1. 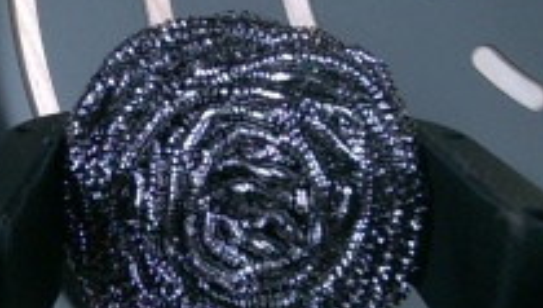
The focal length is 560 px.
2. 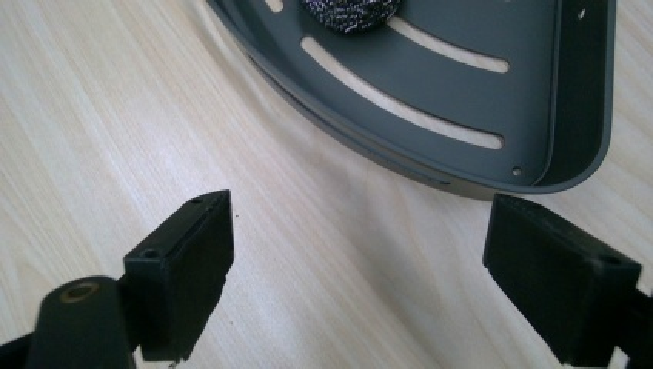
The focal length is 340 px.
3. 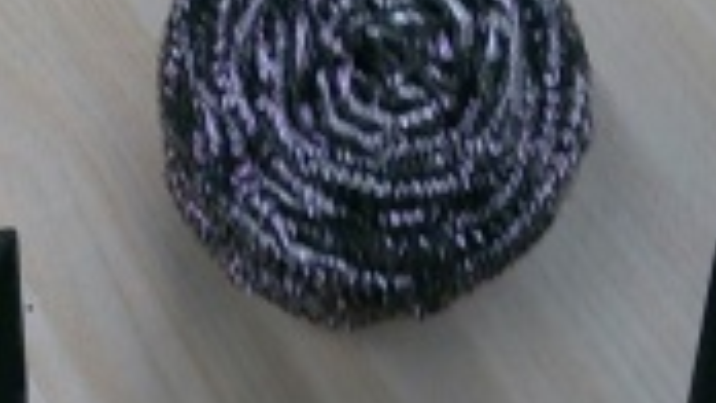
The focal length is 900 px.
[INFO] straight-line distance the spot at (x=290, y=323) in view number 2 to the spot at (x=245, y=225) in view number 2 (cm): 5.4
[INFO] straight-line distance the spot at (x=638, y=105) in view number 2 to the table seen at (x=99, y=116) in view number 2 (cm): 28.3
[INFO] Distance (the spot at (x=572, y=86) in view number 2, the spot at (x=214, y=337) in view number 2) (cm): 20.9
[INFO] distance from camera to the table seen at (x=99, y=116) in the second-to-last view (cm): 18.6
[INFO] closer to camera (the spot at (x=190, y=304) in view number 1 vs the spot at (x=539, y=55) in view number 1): spot at (x=190, y=304) in view number 1
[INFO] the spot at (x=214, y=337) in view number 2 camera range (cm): 16.8
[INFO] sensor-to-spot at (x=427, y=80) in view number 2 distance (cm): 17.2
